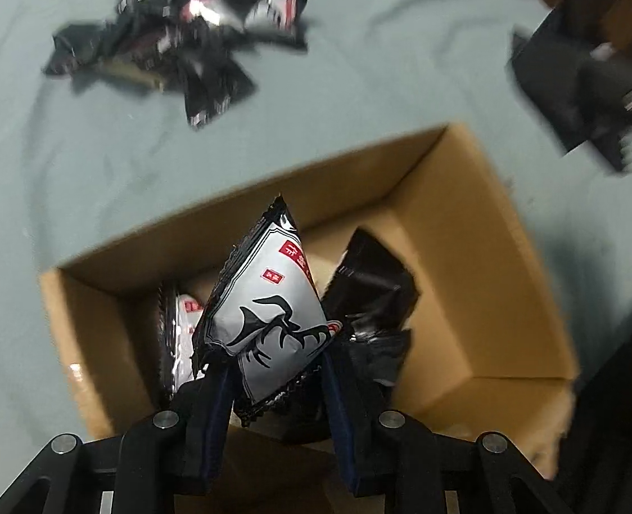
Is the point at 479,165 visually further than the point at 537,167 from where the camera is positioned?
No

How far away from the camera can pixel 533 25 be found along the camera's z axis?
0.315 metres

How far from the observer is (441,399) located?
17.7cm

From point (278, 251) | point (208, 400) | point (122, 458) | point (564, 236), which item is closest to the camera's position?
point (122, 458)

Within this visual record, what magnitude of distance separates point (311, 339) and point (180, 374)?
0.213ft

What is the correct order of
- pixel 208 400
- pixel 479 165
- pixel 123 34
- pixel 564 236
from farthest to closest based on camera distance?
1. pixel 564 236
2. pixel 123 34
3. pixel 479 165
4. pixel 208 400

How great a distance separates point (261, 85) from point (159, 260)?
0.145 metres

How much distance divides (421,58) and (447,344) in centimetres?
22.1

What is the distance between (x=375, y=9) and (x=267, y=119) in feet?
0.566

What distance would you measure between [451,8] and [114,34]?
1.055 feet

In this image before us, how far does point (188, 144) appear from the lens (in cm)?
19.1

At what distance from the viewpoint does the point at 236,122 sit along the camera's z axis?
0.200m

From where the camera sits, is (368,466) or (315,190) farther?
(315,190)

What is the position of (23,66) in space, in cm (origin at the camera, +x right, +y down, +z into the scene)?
(-25.0, -17.2, 18.8)

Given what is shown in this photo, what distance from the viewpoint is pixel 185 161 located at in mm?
187

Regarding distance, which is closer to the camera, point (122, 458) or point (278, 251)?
point (122, 458)

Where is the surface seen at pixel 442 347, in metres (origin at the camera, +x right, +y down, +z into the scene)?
(0.075, 0.052, 0.189)

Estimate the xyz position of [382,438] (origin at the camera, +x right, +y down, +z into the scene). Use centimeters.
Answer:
(1.6, 4.1, 7.0)

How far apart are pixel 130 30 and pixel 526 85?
22.0 centimetres

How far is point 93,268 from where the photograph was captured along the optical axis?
0.103 metres

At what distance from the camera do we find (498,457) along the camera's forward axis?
2.39 inches

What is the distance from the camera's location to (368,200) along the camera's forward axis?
0.192 meters

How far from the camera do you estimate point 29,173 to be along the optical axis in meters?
0.166
